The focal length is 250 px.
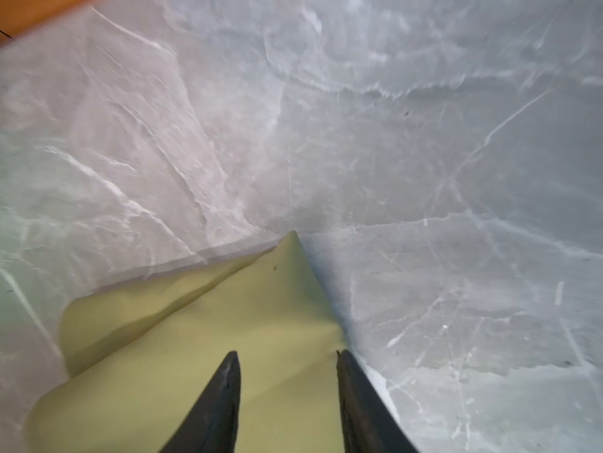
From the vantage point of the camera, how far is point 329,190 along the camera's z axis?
0.170 meters

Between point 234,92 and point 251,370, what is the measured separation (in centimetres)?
18.2

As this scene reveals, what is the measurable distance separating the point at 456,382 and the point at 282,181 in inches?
5.95

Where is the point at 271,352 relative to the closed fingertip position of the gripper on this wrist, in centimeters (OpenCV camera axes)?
(-1.3, 1.7, 4.8)

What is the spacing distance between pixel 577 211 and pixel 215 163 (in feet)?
0.725

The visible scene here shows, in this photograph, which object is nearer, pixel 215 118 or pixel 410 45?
pixel 410 45

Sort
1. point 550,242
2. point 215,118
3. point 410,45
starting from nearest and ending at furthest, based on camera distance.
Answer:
point 550,242
point 410,45
point 215,118

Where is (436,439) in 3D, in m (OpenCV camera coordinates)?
(0.073, 0.108, 0.144)

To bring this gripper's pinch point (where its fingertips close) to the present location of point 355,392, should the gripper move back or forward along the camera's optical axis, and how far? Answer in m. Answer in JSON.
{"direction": "back", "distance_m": 0.021}

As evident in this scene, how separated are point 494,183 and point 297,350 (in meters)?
0.144

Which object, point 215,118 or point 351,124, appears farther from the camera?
point 215,118

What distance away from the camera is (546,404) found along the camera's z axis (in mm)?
136

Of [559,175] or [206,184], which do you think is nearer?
[559,175]

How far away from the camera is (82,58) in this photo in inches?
9.19

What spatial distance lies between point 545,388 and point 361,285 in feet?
0.327

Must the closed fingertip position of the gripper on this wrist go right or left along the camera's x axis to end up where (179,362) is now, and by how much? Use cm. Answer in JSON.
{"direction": "left", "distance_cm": 6.7}

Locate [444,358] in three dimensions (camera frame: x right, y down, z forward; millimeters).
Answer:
(80, 68, 147)

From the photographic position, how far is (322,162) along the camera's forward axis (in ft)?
0.569

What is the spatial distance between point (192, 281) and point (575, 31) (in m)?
0.268

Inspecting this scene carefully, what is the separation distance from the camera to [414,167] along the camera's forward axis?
161mm

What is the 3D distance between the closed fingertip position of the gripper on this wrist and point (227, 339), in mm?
62

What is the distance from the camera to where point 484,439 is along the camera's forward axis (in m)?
0.140

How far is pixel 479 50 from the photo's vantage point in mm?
160

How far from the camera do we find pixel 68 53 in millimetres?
239

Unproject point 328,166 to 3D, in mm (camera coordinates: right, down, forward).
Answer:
(18, -38, 172)

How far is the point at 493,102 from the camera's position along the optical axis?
0.155m

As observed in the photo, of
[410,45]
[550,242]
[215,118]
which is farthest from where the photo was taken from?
[215,118]
